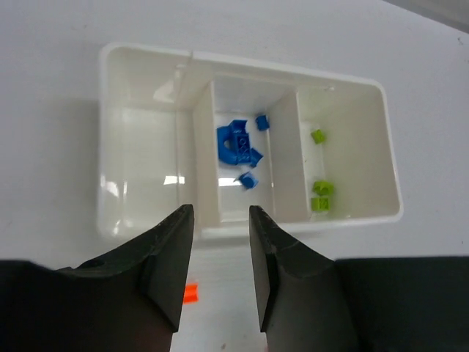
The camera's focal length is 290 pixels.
> From the tips of the fingers, how far forward along the approach axis is the white tray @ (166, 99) in cm?
15.5 cm
> distance left right from fingers to the small blue brick @ (261, 120) in cm?
3.5 cm right
> How far is the white tray displaced sideways from the gripper fingers in cm?
6.1 cm left
> Give the along-axis distance from the fingertip plane to the small blue brick @ (261, 120). Report lengths in cm.
17.7 cm
